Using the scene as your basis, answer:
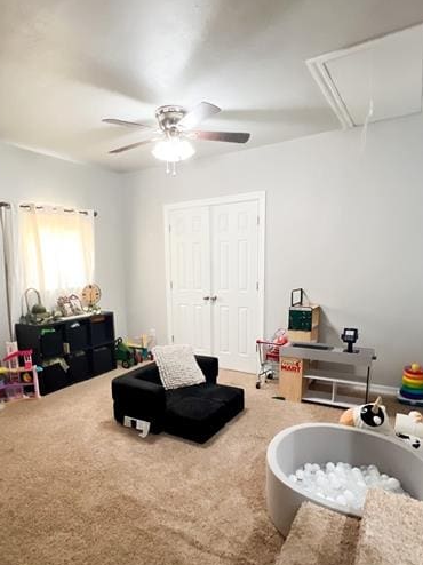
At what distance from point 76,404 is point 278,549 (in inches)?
101

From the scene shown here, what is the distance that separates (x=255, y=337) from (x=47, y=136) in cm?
326

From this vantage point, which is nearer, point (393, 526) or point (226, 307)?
point (393, 526)

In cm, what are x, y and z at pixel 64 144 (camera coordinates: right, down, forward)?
(-164, -148, 399)

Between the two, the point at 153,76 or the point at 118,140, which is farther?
the point at 118,140

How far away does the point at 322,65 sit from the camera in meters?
2.61

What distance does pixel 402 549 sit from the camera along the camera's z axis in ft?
4.03

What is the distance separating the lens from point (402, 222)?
377 cm

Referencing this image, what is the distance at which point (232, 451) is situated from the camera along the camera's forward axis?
8.60 ft

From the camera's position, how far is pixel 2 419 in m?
3.12

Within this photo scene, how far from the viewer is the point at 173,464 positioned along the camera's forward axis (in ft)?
7.91

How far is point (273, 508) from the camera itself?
185 centimetres

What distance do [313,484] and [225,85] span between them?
2826mm

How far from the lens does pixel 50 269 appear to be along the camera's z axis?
169 inches

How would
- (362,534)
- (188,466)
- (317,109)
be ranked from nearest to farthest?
(362,534) → (188,466) → (317,109)

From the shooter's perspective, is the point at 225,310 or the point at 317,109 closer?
the point at 317,109

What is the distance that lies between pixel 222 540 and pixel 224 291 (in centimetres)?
324

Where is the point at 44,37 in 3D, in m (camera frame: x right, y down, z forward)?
(-0.97, -1.38, 2.14)

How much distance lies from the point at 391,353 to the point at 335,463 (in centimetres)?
186

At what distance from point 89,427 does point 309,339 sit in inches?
95.9

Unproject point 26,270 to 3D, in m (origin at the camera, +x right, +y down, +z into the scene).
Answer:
(-2.18, -0.12, 4.03)

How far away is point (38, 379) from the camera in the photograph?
12.2 feet

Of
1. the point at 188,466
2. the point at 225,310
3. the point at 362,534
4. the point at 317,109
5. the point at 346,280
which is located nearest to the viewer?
the point at 362,534
